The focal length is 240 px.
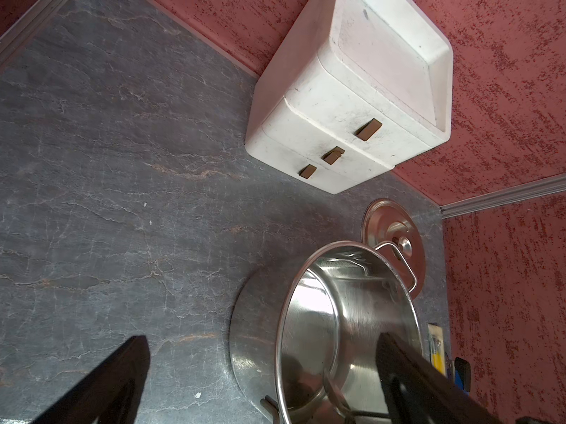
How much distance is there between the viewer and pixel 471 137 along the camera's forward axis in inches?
25.56

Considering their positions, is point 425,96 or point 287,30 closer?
point 425,96

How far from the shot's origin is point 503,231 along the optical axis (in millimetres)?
787

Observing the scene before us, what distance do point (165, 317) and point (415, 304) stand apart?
2.099 ft

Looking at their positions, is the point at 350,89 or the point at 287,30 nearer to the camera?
the point at 350,89

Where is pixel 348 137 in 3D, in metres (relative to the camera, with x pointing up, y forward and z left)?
(0.120, 0.420, -0.110)

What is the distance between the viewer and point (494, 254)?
0.784m

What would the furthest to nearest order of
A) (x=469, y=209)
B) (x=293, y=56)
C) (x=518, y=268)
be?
(x=469, y=209) > (x=518, y=268) > (x=293, y=56)

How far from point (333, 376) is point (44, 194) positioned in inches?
21.76

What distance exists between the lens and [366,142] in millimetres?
428

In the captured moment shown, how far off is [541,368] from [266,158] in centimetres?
81.1

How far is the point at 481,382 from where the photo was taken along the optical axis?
70.5 centimetres

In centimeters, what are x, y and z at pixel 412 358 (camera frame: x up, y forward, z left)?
(-4.4, 8.1, -4.1)

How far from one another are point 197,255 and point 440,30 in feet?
1.884

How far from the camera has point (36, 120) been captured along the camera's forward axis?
0.307 m

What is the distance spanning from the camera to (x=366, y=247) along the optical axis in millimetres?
369

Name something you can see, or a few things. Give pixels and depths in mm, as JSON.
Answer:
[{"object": "pot", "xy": [244, 341], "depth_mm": 333}]

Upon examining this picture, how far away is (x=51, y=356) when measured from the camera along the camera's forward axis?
0.868 ft
